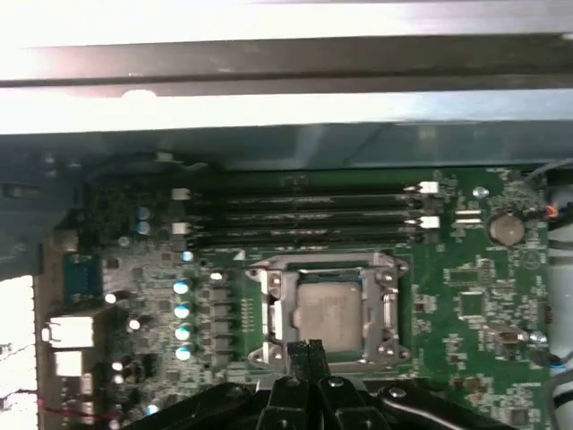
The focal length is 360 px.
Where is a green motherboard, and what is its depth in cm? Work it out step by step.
Pixel: (408, 268)
Edges: (116, 298), (546, 298)
Apparent span = 546 - 116 = 430 px
Actual span: about 27.5 cm
Distance = focal length * actual span / apparent span = 360 * 27.5 / 430 = 23.0 cm
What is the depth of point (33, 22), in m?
0.075
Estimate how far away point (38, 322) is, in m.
0.191
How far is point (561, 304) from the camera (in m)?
0.240
